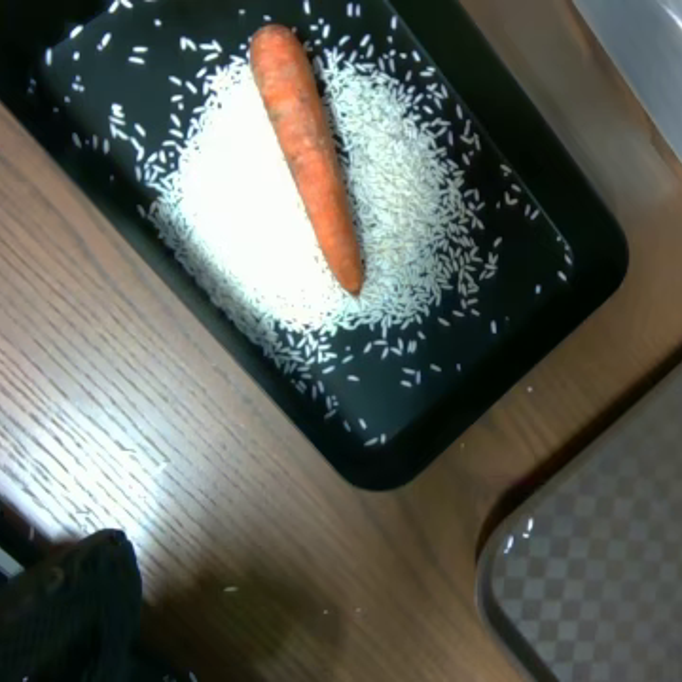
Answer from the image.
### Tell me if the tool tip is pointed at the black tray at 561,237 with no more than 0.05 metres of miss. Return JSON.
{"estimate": false}

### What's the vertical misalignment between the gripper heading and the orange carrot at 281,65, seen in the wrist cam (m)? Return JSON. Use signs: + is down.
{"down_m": -0.063}

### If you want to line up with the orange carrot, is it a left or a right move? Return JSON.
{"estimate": "left"}

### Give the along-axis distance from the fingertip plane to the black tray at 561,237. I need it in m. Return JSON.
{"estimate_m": 0.264}

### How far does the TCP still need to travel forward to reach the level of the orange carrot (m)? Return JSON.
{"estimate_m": 0.236}

